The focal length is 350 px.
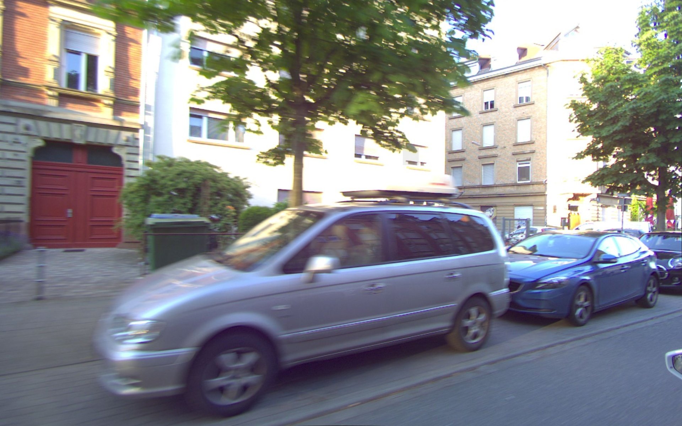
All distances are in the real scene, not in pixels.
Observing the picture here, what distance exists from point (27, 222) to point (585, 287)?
50.8 feet

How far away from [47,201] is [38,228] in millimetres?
877

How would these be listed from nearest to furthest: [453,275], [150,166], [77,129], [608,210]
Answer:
[453,275] < [150,166] < [77,129] < [608,210]

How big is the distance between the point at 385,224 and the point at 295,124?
8.16ft

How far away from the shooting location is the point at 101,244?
1251 cm

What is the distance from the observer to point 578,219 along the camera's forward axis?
2948 centimetres

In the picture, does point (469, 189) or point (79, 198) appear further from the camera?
point (469, 189)

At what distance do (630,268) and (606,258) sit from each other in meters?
1.10

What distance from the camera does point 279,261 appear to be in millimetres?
3013

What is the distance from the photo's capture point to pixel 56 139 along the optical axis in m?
11.9

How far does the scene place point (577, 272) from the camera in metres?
5.42

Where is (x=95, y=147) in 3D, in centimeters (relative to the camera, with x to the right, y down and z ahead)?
(-997, -262, 1406)

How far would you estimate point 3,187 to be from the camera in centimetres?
1095

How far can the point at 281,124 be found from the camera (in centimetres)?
542

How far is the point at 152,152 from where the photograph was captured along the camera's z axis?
13.1 metres

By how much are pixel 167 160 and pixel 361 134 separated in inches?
291

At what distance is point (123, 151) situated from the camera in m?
12.6

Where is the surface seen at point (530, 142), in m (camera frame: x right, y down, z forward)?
(16.57, -6.24, 30.95)

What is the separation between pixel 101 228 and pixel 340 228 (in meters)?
11.8

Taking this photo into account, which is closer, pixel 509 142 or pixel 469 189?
pixel 509 142

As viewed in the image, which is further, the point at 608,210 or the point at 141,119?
the point at 608,210

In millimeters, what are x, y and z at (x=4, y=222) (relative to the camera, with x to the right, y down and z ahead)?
(-9558, 181, 9865)

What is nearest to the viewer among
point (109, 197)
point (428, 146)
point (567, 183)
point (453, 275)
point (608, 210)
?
point (453, 275)
